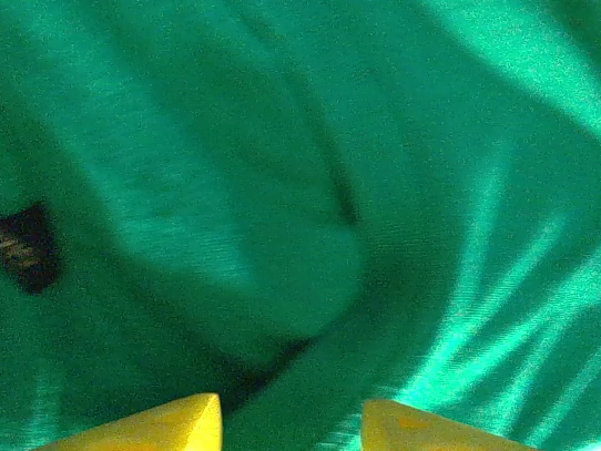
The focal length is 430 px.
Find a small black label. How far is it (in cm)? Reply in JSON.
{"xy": [17, 239], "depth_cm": 9.0}
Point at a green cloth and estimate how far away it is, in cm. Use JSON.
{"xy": [333, 202], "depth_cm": 11.2}
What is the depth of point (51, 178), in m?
0.09
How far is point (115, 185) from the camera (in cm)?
9.1
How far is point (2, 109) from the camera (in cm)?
8.5
